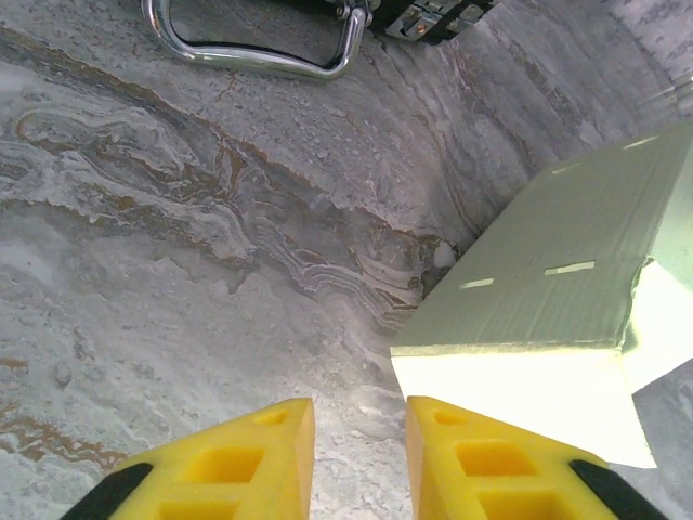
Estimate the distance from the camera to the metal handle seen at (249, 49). Roughly 190 mm.
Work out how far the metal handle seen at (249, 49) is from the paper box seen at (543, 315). Roughly 166 mm.
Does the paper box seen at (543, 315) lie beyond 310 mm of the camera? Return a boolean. False
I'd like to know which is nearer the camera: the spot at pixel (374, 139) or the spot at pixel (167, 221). The spot at pixel (167, 221).
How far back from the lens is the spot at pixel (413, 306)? Roughly 231 mm.
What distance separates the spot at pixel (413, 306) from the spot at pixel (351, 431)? Roughly 74 mm.
